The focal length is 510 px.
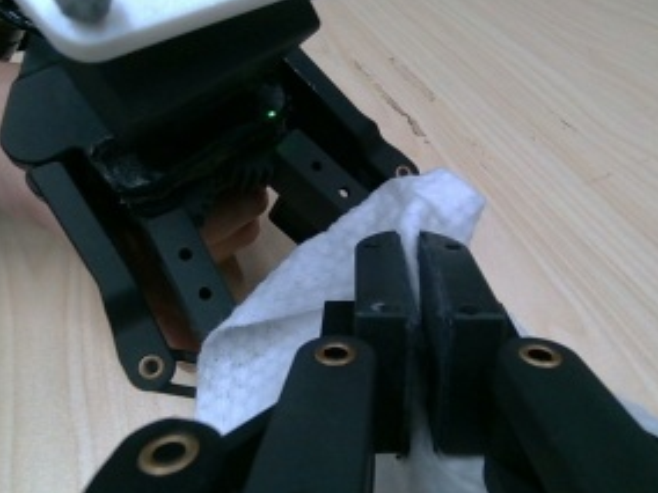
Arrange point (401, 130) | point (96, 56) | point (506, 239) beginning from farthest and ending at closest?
point (401, 130) > point (506, 239) > point (96, 56)

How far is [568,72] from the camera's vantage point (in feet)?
1.025

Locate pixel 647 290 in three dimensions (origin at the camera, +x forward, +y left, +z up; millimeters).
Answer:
(197, -129, -18)

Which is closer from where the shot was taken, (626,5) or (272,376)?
(272,376)

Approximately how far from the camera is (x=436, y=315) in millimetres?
75

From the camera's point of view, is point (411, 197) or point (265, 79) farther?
point (265, 79)

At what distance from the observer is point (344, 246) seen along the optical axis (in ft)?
0.318

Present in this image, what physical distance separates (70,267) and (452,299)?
196mm

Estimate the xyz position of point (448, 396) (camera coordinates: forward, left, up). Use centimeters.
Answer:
(7.2, -1.7, -2.2)

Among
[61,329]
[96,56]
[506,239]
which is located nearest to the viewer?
[96,56]

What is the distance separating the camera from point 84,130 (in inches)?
4.42

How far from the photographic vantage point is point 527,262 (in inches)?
8.27

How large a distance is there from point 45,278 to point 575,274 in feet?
0.728

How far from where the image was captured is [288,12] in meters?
0.093

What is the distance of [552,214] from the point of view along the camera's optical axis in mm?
229

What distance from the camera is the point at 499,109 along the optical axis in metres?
0.287

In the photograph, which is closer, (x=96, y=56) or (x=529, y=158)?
(x=96, y=56)

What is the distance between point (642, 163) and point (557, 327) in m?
0.123

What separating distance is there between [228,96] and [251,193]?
0.139 feet

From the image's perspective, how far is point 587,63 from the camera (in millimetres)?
320

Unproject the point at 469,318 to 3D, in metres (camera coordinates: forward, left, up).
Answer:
(0.068, -0.019, -0.010)

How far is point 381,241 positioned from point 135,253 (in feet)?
0.208

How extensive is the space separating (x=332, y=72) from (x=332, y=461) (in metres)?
0.303
